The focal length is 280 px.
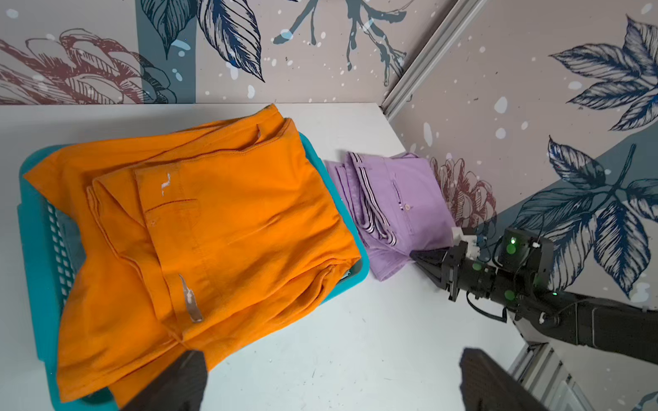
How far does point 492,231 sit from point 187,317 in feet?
2.43

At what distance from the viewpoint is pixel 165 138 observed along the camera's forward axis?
0.34 metres

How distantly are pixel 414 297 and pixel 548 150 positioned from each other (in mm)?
427

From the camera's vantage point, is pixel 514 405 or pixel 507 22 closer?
pixel 514 405

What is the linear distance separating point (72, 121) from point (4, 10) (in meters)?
0.14

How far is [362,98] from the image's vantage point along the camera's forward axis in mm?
830

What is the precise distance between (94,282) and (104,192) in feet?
0.27

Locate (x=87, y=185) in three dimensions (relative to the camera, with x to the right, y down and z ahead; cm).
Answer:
(-24.4, -1.9, 28.9)

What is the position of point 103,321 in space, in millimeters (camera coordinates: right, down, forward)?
(-198, 95, 252)

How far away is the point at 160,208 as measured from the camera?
30.7cm

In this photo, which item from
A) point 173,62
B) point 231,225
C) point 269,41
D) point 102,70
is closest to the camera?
point 231,225

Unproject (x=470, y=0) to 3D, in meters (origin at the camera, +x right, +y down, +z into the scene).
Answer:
(0.336, -0.457, 0.650)

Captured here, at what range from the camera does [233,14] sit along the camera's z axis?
1.547ft

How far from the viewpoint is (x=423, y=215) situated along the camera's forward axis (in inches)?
26.31

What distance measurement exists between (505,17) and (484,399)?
0.79 metres

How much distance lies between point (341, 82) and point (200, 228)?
558mm

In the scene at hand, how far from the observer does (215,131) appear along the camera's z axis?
36.5 cm

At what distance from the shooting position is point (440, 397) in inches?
19.22

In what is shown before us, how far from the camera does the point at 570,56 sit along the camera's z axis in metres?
0.55

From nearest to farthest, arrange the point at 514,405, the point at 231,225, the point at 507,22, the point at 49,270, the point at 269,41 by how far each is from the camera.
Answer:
the point at 514,405 < the point at 49,270 < the point at 231,225 < the point at 269,41 < the point at 507,22

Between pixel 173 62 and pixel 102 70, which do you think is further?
pixel 173 62

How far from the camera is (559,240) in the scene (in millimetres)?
629

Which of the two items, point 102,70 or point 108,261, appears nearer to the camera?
point 108,261
